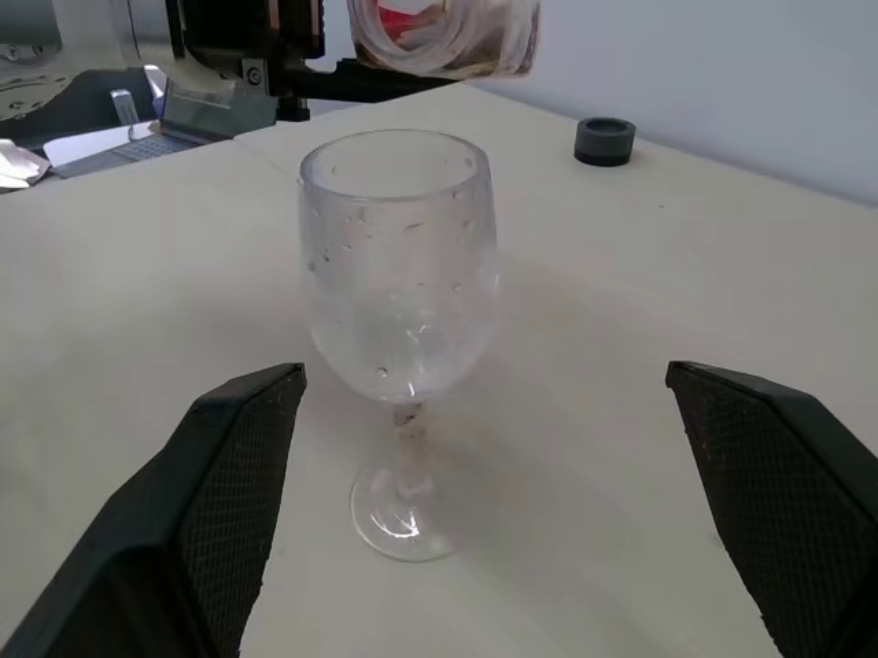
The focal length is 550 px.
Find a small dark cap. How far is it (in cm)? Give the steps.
Position in the image: (605, 140)
Edge pixels: (576, 138), (632, 145)
Span in the image = √((632 - 576)² + (145 - 138)²) = 56 px
Actual span ≈ 6.3 cm
Depth = focal length · actual span / span in the image = 550 · 6.3 / 56 = 61.9 cm
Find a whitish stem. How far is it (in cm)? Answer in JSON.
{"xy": [406, 432], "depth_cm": 24.7}
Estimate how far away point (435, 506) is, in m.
0.28
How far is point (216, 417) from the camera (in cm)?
7.2
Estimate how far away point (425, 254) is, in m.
0.17
